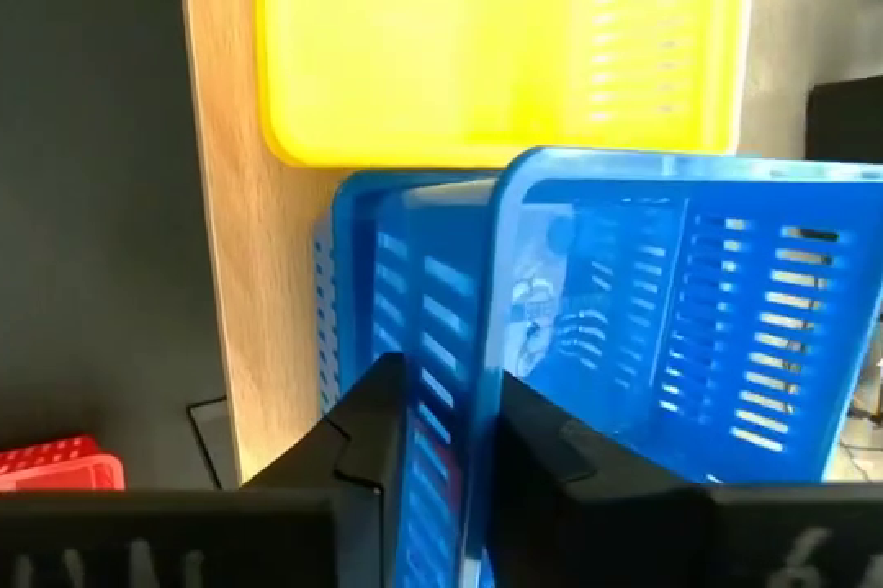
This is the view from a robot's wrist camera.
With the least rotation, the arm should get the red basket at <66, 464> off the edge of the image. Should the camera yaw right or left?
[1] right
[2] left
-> [1] right
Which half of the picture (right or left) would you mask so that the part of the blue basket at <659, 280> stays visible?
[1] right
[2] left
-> [2] left
